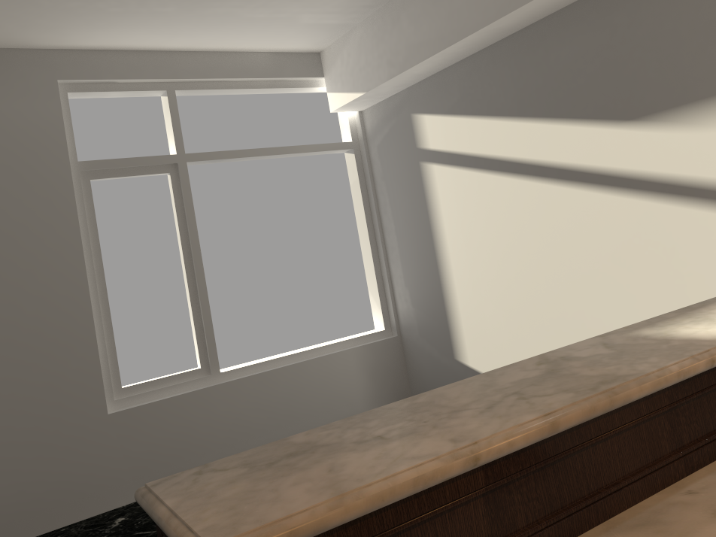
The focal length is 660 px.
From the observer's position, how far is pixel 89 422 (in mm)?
4293

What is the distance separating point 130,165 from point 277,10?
4.83 feet

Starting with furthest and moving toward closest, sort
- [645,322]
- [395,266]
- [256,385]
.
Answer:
1. [395,266]
2. [256,385]
3. [645,322]

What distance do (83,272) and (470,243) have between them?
2583 mm

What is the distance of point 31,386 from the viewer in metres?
4.12

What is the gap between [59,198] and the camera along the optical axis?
425 cm

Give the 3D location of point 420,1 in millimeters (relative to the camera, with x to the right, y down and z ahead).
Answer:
(401, -1724, 4159)

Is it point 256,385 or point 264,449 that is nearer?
point 264,449

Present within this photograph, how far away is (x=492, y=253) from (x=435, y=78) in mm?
1303

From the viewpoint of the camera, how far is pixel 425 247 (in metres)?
5.08

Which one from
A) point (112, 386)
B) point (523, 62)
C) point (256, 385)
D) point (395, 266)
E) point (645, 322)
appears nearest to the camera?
point (645, 322)

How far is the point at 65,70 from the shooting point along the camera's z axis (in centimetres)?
431

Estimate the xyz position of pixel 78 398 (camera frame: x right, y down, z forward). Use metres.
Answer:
(-1.76, 0.81, 4.26)

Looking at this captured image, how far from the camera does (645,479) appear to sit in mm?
1078

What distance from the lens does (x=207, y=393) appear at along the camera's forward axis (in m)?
4.71

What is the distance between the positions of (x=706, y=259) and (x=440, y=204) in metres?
2.01

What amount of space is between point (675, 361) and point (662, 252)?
246 centimetres

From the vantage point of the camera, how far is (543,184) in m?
3.96

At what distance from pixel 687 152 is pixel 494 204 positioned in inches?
54.6

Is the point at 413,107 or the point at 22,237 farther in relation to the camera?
the point at 413,107

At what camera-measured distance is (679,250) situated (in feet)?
10.8

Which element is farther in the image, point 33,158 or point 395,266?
point 395,266

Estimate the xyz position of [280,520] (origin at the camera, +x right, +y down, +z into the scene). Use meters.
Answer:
(-0.09, 0.28, 0.76)
